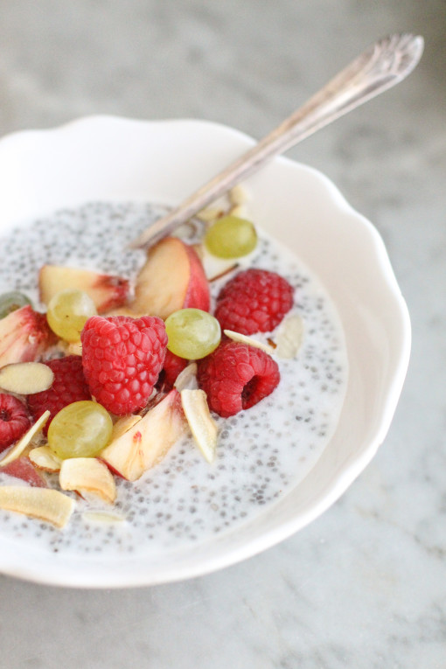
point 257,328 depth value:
31.7 centimeters
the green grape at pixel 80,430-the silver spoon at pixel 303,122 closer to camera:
The green grape
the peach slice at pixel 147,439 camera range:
28.9 centimeters
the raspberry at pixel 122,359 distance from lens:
28.2 centimeters
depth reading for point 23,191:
35.8 centimeters
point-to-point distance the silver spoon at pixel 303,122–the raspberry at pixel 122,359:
9.8 centimeters
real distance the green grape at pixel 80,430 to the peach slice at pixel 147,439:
1.8 centimeters
